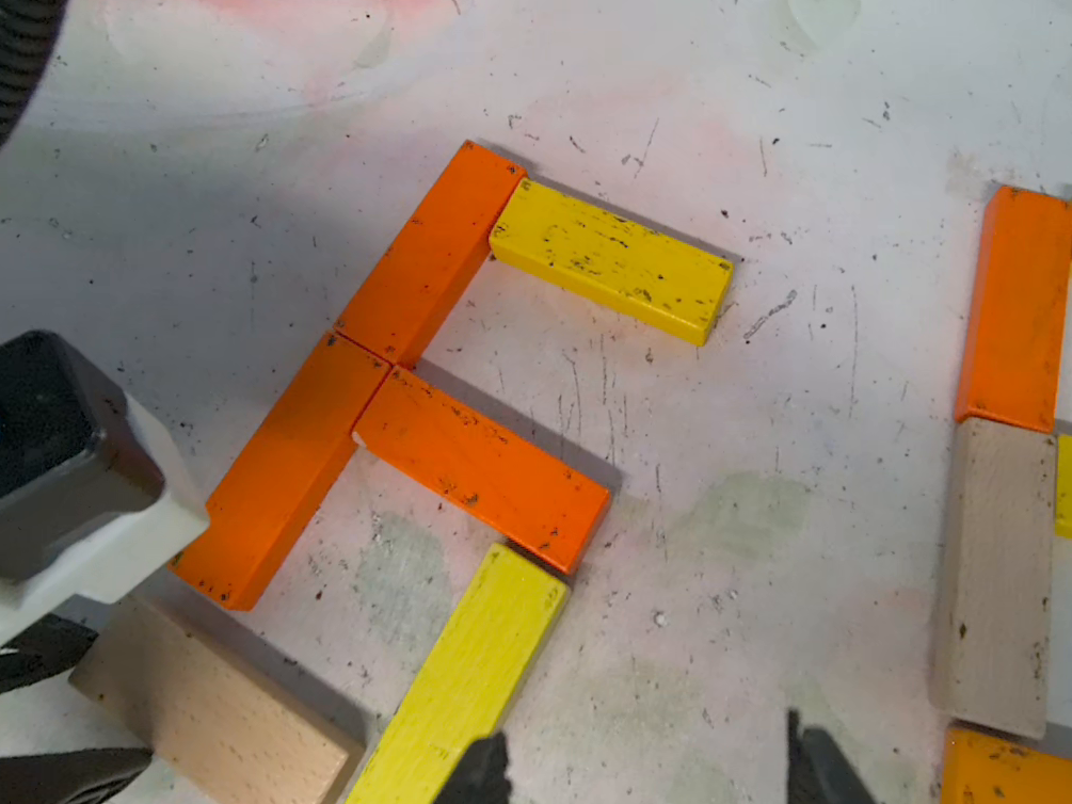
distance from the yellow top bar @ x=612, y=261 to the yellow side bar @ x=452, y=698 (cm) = 15.0
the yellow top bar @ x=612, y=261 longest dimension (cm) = 9.2
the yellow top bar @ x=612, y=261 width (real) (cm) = 3.3
